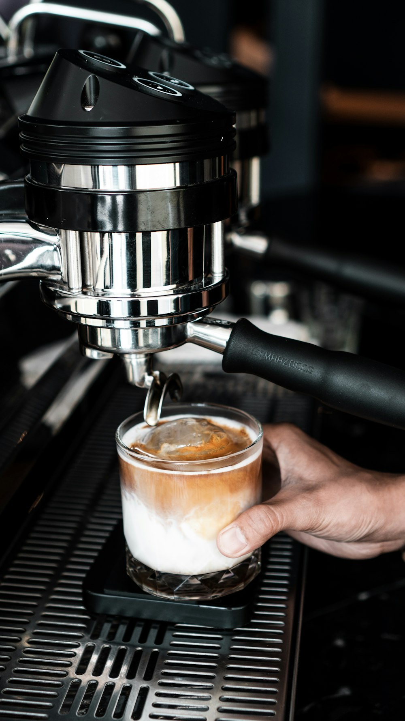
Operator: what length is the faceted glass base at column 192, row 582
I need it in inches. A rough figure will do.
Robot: approx. 3 inches
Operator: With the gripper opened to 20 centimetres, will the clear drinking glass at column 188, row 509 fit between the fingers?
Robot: yep
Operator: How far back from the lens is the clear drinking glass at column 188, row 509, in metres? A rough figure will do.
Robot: approx. 0.65 metres
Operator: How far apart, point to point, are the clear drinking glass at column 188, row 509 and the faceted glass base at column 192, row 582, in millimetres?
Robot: approx. 50 millimetres
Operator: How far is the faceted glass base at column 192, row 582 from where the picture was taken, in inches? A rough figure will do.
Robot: approx. 26 inches
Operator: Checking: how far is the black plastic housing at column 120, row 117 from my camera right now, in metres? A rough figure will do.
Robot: approx. 0.58 metres
